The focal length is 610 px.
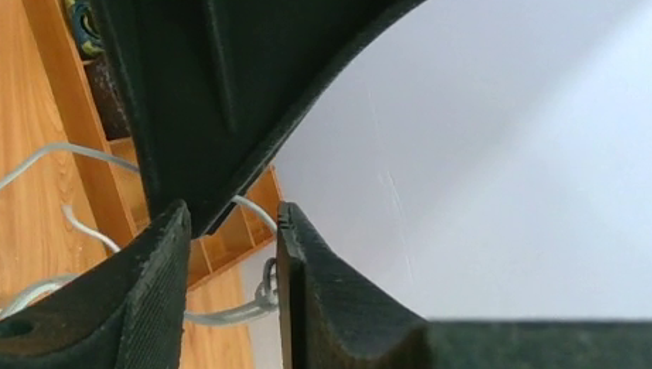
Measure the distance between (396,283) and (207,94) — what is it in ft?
2.17

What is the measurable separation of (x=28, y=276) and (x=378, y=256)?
42.3 centimetres

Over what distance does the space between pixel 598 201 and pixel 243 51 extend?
2.149 feet

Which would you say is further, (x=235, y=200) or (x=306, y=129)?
(x=306, y=129)

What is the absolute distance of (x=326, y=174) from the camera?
0.83 meters

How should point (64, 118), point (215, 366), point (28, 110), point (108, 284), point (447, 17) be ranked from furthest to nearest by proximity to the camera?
point (447, 17) > point (215, 366) > point (64, 118) > point (28, 110) > point (108, 284)

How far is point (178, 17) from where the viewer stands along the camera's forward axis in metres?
0.13

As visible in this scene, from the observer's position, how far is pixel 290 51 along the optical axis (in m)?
0.13

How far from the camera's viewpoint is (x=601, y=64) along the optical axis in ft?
2.37

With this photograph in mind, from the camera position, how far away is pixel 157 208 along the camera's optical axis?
15.0cm

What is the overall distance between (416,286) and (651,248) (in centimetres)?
25.2

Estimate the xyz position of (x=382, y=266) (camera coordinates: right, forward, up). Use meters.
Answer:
(0.068, 0.783, -0.101)

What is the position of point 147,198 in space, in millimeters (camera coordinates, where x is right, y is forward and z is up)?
(-45, 149, -4)

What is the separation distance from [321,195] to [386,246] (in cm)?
11.1

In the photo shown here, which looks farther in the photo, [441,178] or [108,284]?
[441,178]

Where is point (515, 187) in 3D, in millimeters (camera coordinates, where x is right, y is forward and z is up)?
(217, 738, -2)

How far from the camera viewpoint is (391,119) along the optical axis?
0.80m

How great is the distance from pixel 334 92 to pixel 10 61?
0.43 m

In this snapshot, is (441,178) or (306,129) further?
(306,129)

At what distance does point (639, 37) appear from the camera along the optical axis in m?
0.71

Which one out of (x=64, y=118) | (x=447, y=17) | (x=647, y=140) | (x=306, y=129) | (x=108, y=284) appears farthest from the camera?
(x=306, y=129)

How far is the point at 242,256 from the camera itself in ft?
2.36

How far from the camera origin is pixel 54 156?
1.872 ft
